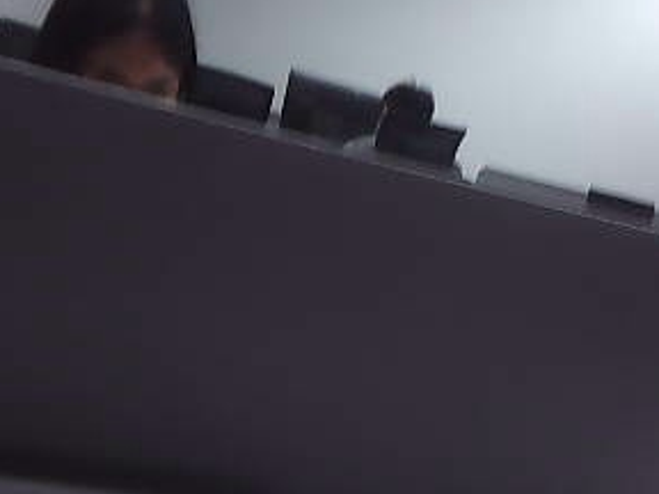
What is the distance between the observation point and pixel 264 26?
171.63 inches

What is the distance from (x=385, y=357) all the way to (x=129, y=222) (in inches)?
9.31

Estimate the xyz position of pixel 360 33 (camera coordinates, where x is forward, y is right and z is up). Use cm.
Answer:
(438.1, 12.5, 88.3)

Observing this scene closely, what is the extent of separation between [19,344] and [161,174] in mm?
164

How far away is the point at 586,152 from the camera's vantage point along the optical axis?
177.65 inches

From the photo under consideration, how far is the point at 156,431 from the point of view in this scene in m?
0.80

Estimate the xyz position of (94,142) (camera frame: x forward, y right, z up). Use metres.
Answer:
(0.741, -0.168, 0.075)

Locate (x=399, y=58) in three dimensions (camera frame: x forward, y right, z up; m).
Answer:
(4.412, 0.288, 0.784)

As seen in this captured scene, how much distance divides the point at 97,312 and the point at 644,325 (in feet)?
1.53

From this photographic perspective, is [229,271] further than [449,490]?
No

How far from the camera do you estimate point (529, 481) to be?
35.78 inches

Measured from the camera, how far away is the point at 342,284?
81.9 centimetres

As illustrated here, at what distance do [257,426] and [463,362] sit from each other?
18.0 cm

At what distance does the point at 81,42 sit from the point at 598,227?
2.503ft

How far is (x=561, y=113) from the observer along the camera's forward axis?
448.4 centimetres

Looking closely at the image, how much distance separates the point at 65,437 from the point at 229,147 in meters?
0.26

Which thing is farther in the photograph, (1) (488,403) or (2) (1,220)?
(1) (488,403)

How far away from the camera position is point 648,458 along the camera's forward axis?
94.0 centimetres

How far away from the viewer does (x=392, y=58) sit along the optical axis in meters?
4.41

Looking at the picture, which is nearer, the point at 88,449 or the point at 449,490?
the point at 88,449

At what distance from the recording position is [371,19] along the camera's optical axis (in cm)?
437.8
